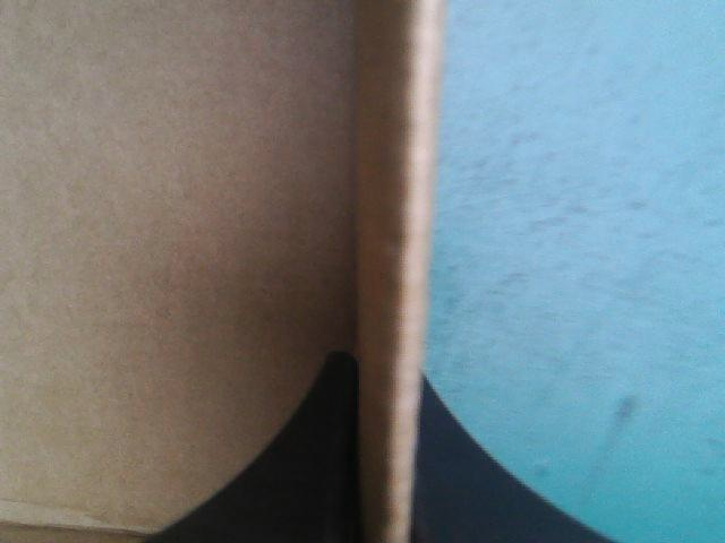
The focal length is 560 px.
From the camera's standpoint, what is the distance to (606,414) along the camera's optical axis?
0.216m

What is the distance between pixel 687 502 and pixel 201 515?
8.92 inches

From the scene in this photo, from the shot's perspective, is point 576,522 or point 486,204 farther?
point 486,204

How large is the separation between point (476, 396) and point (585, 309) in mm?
51

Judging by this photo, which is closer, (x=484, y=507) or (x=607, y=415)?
(x=484, y=507)

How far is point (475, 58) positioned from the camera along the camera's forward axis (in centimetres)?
16.9

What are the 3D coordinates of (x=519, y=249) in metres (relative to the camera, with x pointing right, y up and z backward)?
(0.054, -0.001, -0.192)

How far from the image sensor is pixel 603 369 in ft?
0.693

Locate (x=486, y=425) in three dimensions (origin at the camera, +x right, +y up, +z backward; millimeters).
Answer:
(47, -68, -212)

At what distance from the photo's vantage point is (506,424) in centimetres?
21.3

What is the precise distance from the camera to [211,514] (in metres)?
0.065

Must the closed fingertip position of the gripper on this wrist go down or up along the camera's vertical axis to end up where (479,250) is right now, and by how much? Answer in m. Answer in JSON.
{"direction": "up", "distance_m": 0.030}

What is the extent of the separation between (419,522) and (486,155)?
0.134 metres

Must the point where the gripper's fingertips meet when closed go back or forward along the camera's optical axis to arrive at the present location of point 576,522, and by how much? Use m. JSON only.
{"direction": "back", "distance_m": 0.061}

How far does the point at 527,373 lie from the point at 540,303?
2.9cm

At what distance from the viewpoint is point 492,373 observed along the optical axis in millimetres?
210

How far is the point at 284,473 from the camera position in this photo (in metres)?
0.075

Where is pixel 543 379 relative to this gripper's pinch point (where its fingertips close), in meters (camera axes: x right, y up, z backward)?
(0.067, -0.019, -0.090)

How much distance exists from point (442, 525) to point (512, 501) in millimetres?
11

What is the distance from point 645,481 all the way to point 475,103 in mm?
162

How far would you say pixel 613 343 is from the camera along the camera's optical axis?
0.208m

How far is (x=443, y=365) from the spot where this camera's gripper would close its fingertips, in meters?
0.089

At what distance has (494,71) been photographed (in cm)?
17.0

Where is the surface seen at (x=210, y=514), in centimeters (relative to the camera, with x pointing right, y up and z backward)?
(-1.7, -3.1, -6.5)

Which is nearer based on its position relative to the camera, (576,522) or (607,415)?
(576,522)

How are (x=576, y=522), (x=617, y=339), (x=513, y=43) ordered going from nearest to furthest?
(x=576, y=522) → (x=513, y=43) → (x=617, y=339)

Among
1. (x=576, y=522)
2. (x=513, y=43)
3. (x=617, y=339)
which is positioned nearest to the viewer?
(x=576, y=522)
